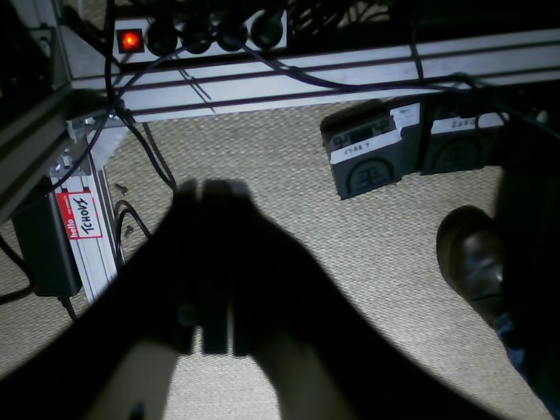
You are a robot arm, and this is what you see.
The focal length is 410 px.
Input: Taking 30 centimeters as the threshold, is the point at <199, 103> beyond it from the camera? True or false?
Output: True
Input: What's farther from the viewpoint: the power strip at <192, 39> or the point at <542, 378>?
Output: The point at <542, 378>
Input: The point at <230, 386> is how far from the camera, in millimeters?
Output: Roughly 837 millimeters
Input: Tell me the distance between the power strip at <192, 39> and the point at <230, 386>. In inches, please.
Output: Roughly 26.8 inches
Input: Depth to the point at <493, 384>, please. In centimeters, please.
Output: Roughly 98.4 centimeters
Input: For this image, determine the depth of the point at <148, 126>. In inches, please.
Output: Roughly 22.3 inches
